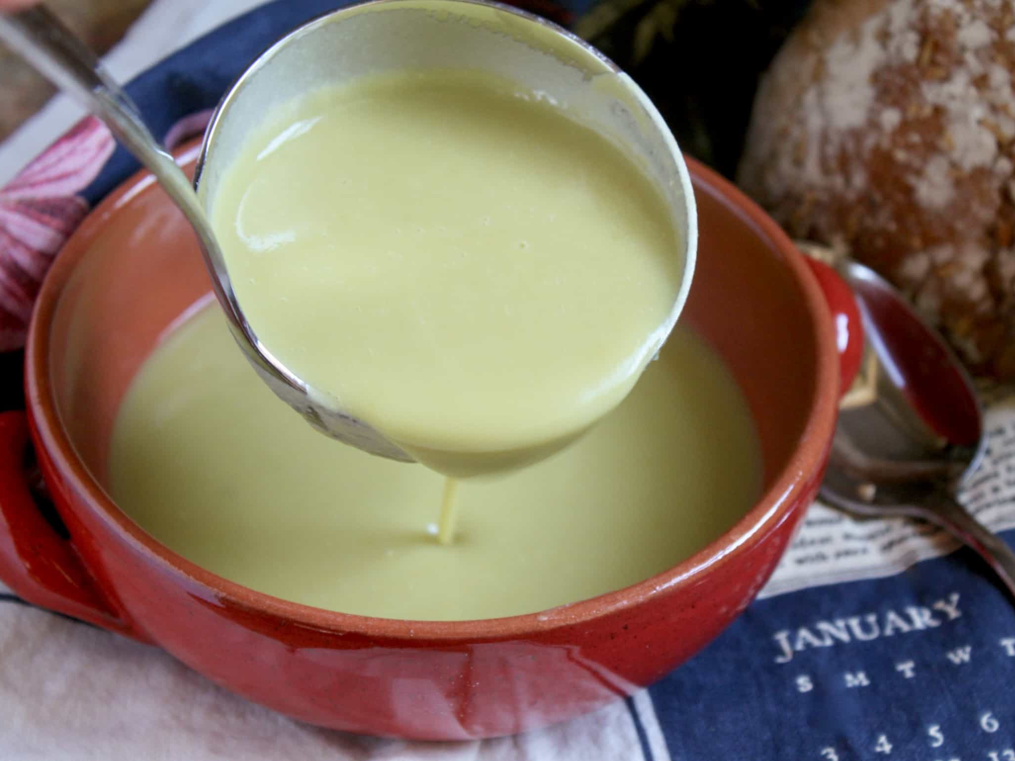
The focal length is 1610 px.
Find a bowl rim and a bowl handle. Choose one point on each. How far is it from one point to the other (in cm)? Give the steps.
Bowl rim: at (395, 627), depth ≈ 27.0 cm
Bowl handle: at (842, 320), depth ≈ 35.5 cm
Difference in the image plane ≈ 10.7 cm
Depth difference = 35.5 − 27.0 = 8.5 cm
Distance = √(difference in the image plane² + depth difference²) = √(10.7² + 8.5²) = 13.7 cm
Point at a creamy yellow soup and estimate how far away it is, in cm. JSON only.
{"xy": [387, 510], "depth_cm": 33.9}
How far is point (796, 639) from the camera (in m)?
0.344
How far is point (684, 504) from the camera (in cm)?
34.1
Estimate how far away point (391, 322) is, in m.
0.296
